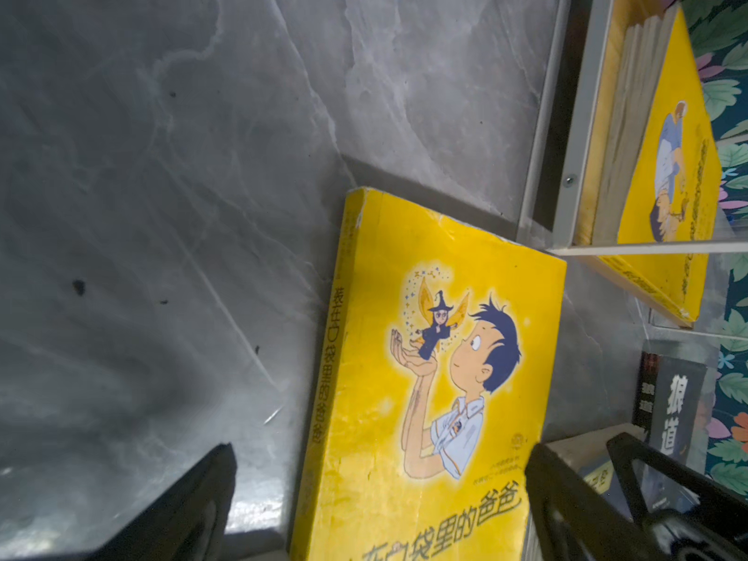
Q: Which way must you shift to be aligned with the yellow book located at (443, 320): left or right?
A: Should be right.
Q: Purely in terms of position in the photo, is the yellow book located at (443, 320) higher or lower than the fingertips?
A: The yellow book located at (443, 320) is higher in the photo.
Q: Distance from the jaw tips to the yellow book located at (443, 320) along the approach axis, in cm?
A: Around 6.8 cm forward.
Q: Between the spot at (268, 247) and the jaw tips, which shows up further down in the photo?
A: The jaw tips are further down in the photo.
